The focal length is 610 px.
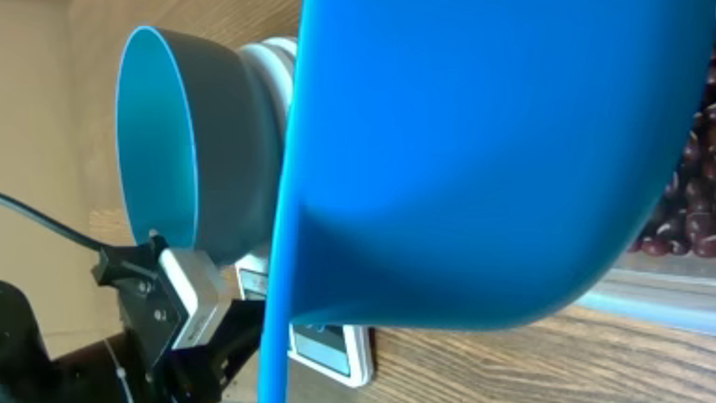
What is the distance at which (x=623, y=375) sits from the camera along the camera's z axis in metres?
0.244

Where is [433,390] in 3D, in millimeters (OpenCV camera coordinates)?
(40, 103, 332)

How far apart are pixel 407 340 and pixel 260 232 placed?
10.4 cm

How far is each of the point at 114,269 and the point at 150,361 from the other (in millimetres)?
53

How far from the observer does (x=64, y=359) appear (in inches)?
12.43

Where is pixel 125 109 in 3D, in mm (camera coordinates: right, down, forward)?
(-166, -66, 418)

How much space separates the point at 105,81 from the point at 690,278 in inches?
34.54

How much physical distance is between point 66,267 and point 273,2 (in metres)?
0.867

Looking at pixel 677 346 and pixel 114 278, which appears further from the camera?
pixel 114 278

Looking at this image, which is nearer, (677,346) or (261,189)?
(677,346)

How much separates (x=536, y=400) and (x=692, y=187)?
0.128 meters

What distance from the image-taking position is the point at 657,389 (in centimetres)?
23.4

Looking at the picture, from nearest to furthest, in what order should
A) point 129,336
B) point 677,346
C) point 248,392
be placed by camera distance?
point 677,346 → point 129,336 → point 248,392

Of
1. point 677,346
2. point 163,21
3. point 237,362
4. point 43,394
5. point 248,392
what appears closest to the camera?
point 677,346

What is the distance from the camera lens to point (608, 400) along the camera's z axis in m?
0.250

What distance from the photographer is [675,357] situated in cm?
22.8

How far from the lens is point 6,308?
0.258 metres

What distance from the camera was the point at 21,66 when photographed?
1.019 metres

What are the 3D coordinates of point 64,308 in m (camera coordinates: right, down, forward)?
(-0.571, 0.208, 1.097)

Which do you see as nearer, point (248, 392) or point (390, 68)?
point (390, 68)

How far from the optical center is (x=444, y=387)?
1.062 ft

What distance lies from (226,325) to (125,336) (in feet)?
0.196

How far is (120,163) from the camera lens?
428mm
